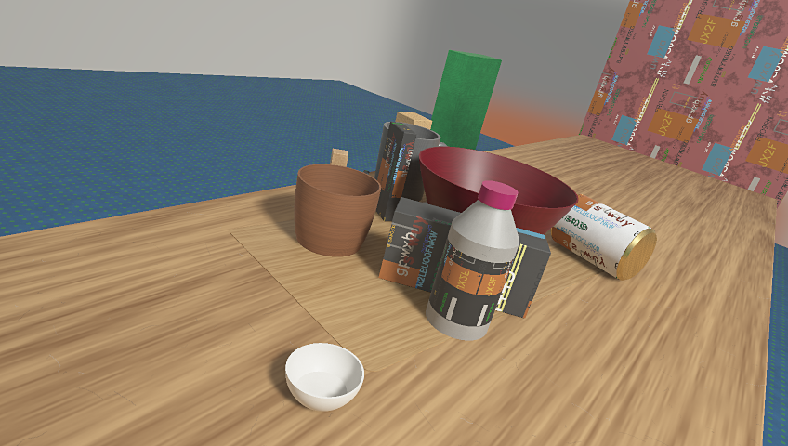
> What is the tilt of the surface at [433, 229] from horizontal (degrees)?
90°
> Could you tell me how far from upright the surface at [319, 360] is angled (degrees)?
28°
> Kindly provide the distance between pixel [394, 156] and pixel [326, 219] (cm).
15 cm
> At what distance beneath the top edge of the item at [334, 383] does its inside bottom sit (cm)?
2 cm
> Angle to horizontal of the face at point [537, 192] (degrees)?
66°
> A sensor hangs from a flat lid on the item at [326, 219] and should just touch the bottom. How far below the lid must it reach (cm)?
7 cm
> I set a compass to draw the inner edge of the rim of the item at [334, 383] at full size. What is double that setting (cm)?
5 cm
